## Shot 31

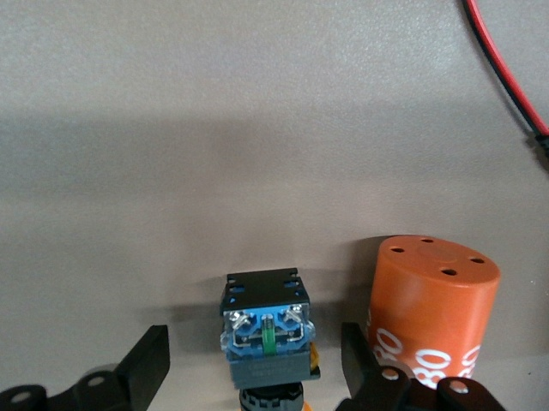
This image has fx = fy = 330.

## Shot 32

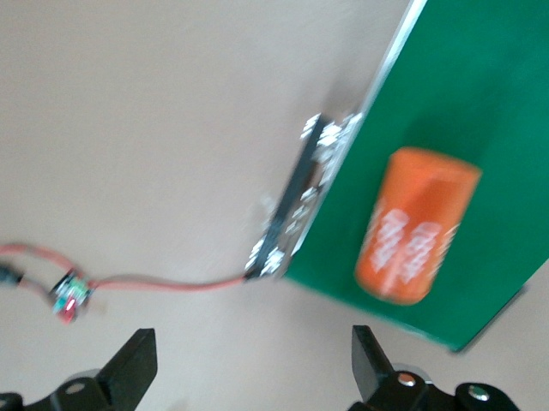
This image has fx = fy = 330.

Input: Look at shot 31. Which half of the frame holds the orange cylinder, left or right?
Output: Right
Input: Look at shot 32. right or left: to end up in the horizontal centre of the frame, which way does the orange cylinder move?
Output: Left
